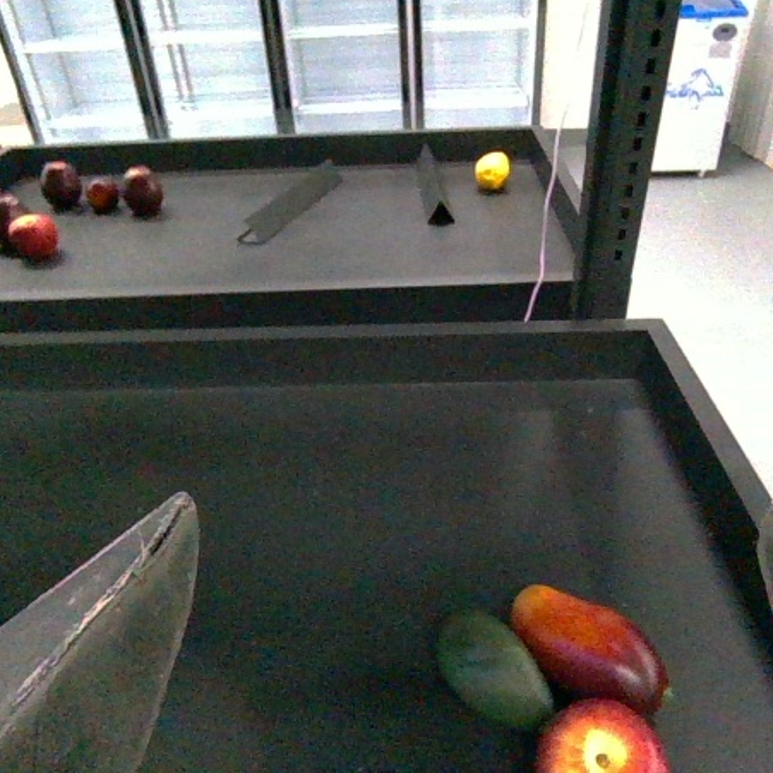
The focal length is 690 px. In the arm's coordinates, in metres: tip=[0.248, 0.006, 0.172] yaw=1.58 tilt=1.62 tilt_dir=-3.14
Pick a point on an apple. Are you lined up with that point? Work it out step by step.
Apple: at (599, 737)
Where the gripper would land if lowered straight down: below the picture
Offset right in the picture ≈ 0.089 m
Offset up in the picture ≈ 0.185 m
Picture right, in the arm's axes = (cos(yaw), sin(yaw)) = (cos(1.58), sin(1.58)) = (-0.009, 1.000)
Picture up, in the arm's axes = (-sin(yaw), cos(yaw)) = (-1.000, -0.009)
Move = offset right × picture right + offset up × picture up = 0.089 × (-0.009, 1.000) + 0.185 × (-1.000, -0.009) = (-0.186, 0.087) m
New position = tip + move = (0.248, 0.006) + (-0.186, 0.087) = (0.062, 0.093) m
Length of the move = √((-0.186)² + 0.087²) = 0.205 m
Lined up (within 0.02 m)? 0.205 ≥ 0.02, so no
